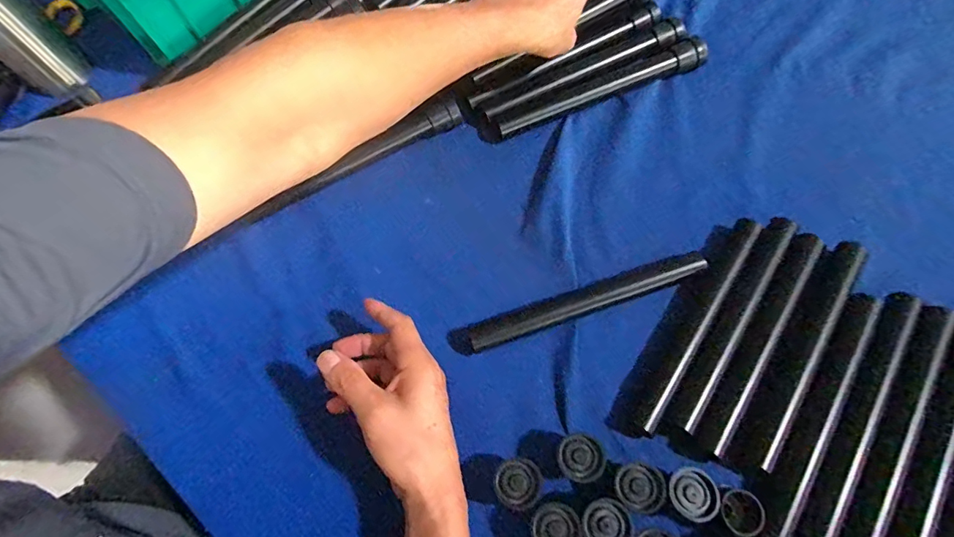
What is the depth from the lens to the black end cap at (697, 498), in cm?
33.0
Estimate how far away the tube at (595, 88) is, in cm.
51.0
